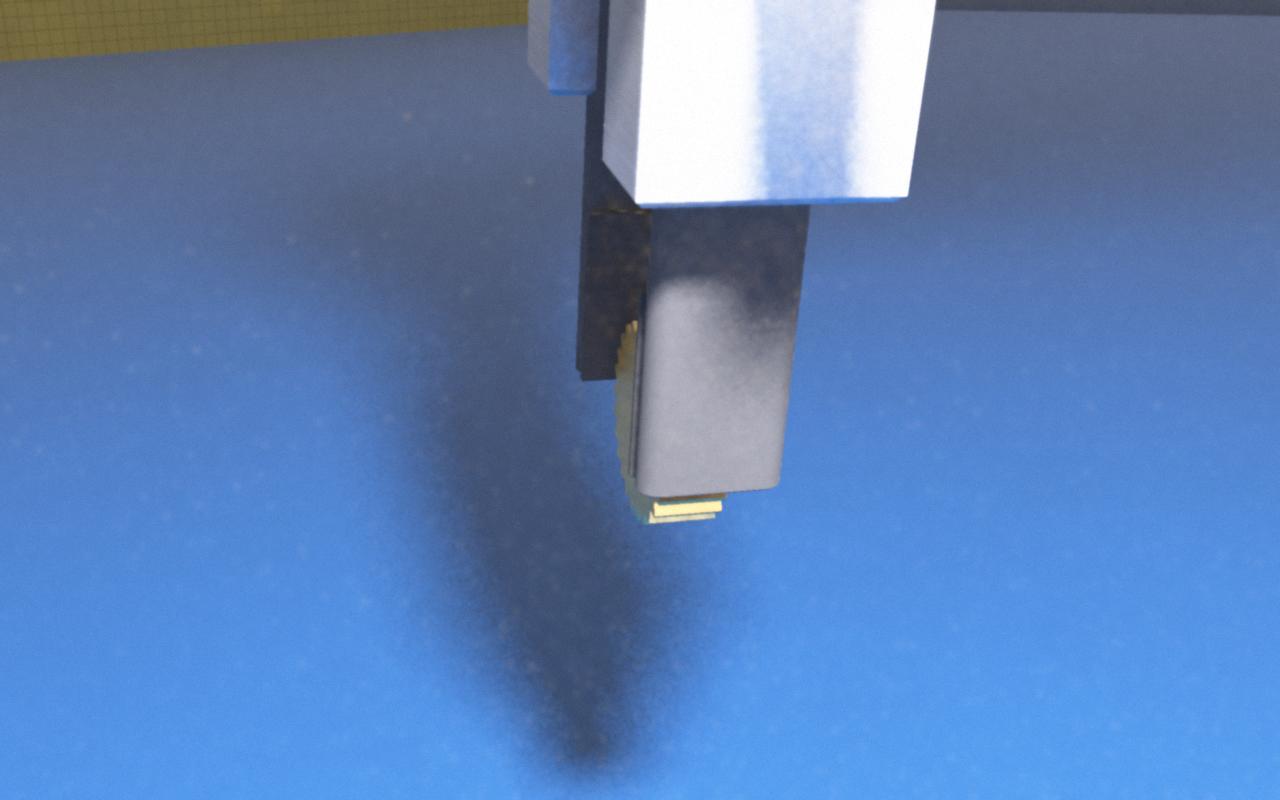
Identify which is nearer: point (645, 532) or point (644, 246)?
point (644, 246)

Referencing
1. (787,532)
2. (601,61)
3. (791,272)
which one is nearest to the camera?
(791,272)

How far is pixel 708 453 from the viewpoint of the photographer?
0.183 meters

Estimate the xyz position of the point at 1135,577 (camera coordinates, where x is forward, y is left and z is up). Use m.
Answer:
(0.416, -0.145, -0.052)

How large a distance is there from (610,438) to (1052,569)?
0.185 meters

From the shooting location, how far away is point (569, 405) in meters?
0.585

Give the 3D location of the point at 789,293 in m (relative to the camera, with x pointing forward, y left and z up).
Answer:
(0.176, -0.018, 0.013)

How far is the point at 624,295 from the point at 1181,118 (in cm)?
136.3

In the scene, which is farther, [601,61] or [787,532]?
[787,532]

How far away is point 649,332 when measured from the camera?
0.575 feet

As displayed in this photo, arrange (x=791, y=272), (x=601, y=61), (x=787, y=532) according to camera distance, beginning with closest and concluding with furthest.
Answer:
(x=791, y=272)
(x=601, y=61)
(x=787, y=532)

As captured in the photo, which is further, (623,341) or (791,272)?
(623,341)

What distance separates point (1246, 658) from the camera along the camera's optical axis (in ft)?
1.208

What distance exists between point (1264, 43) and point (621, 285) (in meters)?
2.429

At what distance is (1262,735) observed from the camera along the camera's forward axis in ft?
1.092

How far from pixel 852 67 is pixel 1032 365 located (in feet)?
1.620

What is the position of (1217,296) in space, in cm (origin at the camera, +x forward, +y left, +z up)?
(73.2, -29.7, 5.3)

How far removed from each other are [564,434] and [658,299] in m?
0.380

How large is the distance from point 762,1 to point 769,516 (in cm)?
33.1

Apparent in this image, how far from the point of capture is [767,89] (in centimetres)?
15.2

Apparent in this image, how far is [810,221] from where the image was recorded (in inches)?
37.58

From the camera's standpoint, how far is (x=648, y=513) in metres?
0.200

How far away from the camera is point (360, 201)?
1075 mm
